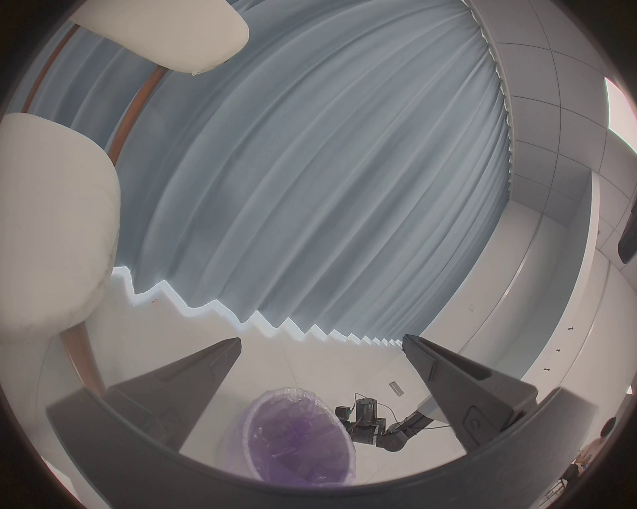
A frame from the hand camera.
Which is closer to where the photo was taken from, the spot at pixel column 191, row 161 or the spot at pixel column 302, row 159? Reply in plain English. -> Between the spot at pixel column 191, row 161 and the spot at pixel column 302, row 159, the one closer to the camera is the spot at pixel column 191, row 161.
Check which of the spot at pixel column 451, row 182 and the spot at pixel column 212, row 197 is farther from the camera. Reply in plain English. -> Of the spot at pixel column 451, row 182 and the spot at pixel column 212, row 197, the camera is farther from the spot at pixel column 451, row 182.
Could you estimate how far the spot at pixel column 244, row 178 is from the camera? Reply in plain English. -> From the lens, the spot at pixel column 244, row 178 is about 44.4 centimeters away.
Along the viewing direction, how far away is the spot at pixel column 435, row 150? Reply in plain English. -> The estimated depth of the spot at pixel column 435, row 150 from the camera is 69.5 centimeters.
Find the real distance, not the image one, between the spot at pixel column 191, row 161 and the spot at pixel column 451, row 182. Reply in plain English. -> The real-world distance between the spot at pixel column 191, row 161 and the spot at pixel column 451, row 182 is approximately 122.0 centimeters.
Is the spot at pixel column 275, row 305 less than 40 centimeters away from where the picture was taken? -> no
